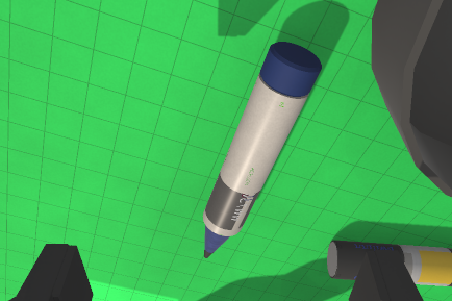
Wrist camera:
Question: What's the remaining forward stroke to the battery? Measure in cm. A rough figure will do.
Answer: 5 centimeters.

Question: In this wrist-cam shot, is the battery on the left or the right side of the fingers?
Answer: Right.

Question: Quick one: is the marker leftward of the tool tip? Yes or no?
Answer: No.

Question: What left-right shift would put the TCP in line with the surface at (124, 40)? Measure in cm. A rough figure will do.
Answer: 3 centimeters left.

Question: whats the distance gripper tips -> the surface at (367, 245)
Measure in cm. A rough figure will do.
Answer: 11 centimeters.

